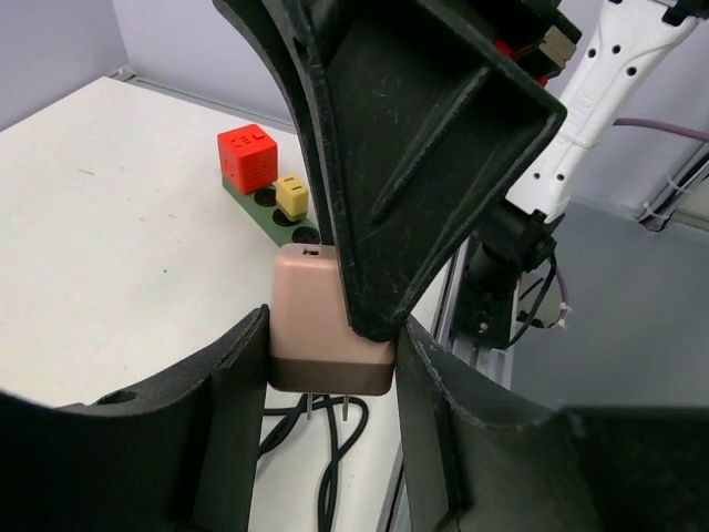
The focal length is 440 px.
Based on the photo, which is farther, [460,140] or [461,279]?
[461,279]

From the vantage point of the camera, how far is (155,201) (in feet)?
1.951

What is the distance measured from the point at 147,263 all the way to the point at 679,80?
2.448 ft

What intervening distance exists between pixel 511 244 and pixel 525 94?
37.7cm

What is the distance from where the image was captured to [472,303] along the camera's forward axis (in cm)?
53.0

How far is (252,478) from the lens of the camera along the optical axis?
0.381 ft

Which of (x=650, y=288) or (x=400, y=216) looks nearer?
(x=400, y=216)

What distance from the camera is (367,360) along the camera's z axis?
130mm

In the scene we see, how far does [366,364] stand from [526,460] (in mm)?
87

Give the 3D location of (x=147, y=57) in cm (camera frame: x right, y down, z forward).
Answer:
(-39.9, -41.2, 83.5)

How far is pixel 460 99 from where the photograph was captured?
0.344 feet

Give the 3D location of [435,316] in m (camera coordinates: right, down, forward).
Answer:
(0.101, 0.058, 0.530)

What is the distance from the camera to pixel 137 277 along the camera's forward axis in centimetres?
50.7

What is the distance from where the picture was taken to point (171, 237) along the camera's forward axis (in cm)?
55.5

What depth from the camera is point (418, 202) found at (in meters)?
0.116

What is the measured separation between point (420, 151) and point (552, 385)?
1.497 feet

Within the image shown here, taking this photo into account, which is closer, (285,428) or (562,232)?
(285,428)
